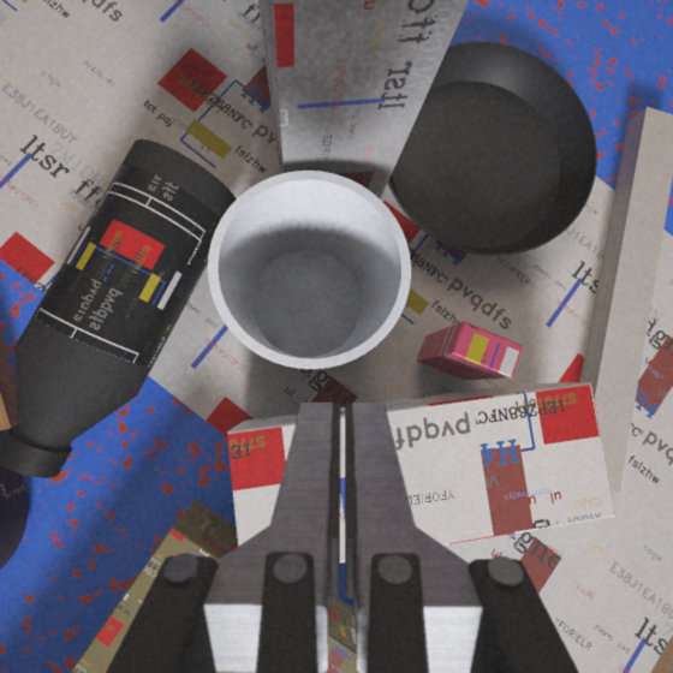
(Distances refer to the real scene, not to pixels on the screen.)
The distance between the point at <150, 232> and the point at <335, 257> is 11 centimeters.
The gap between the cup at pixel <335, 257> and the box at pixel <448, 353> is 3 centimeters.
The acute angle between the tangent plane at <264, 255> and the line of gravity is 4 degrees.
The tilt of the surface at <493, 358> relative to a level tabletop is 0 degrees.
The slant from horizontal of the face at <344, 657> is 0 degrees.
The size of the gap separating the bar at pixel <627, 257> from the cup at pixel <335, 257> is 14 centimeters.
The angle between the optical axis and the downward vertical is 8 degrees.
